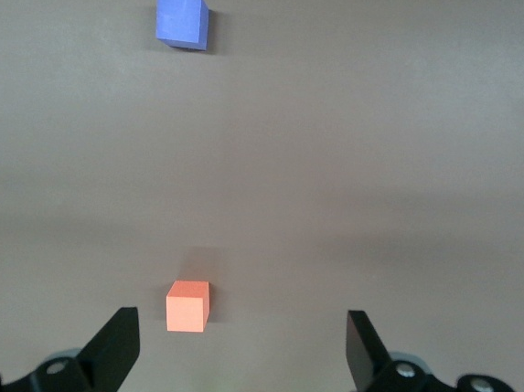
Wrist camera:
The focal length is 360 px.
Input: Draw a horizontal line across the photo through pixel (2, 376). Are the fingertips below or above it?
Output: above
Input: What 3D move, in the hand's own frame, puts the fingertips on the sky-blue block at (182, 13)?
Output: 10.5 cm left; 26.0 cm up; 35.0 cm forward
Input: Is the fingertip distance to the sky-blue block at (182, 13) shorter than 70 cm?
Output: yes
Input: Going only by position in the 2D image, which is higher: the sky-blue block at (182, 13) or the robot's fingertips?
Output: the sky-blue block at (182, 13)
